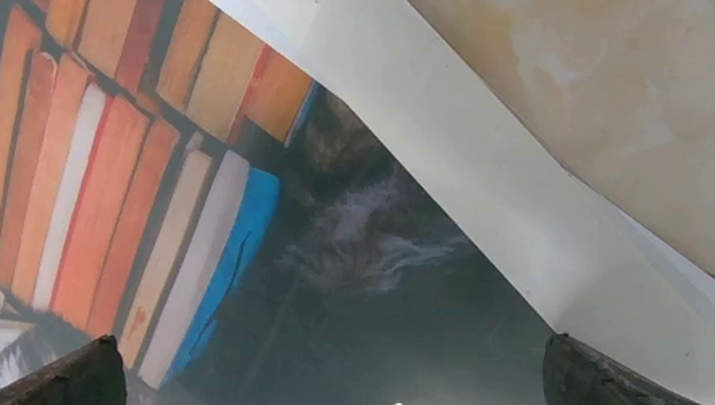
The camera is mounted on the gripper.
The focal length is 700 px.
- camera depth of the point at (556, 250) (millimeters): 145
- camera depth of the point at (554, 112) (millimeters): 139
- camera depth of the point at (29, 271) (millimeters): 216
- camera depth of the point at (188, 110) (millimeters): 175
